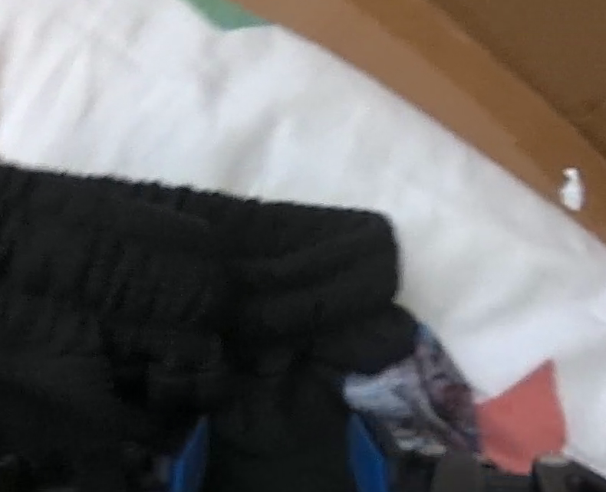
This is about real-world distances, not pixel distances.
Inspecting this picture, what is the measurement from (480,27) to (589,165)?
0.279ft

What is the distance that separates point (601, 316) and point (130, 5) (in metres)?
0.227

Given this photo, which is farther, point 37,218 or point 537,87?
point 537,87

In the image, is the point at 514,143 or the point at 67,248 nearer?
the point at 67,248

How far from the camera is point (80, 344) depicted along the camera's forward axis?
0.400ft

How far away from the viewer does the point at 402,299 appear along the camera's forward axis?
0.203 m

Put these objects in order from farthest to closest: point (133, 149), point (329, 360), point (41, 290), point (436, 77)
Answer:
point (436, 77)
point (133, 149)
point (329, 360)
point (41, 290)

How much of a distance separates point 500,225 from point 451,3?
0.375ft

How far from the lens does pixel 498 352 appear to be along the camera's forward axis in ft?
0.682

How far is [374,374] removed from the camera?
15.9cm

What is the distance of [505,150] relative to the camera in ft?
0.797

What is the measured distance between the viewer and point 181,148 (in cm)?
19.3

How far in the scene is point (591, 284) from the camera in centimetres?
22.0

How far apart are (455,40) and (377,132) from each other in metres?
0.079

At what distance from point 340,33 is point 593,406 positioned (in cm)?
19.0

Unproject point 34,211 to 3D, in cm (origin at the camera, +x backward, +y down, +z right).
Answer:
(-12.1, -0.9, -6.1)

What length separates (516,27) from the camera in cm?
24.6

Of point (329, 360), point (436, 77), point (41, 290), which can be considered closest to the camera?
point (41, 290)

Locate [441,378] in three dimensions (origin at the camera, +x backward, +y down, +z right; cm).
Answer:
(-17.4, 4.1, 4.4)

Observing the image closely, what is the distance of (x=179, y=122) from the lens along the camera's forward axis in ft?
0.638

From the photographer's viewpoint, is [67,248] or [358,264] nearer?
[67,248]

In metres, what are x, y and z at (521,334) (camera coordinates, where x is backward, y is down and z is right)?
(-0.210, 0.033, 0.085)

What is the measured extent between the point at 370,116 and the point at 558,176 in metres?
0.102
